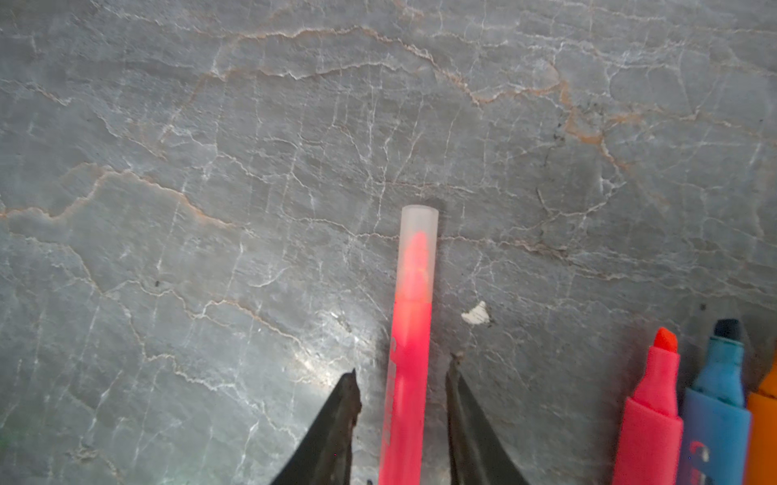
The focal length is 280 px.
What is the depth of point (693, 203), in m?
0.109
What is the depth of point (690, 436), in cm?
9.4
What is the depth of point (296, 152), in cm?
13.2
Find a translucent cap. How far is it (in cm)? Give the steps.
Position in the image: (417, 251)
Endpoints: (413, 300), (420, 205)
Apparent size = sqrt((420 - 413)^2 + (300 - 205)^2) = 95 px
Actual size ≈ 3.6 cm
Distance from the camera = focal length * actual size / apparent size = 280 * 3.6 / 95 = 10.6 cm
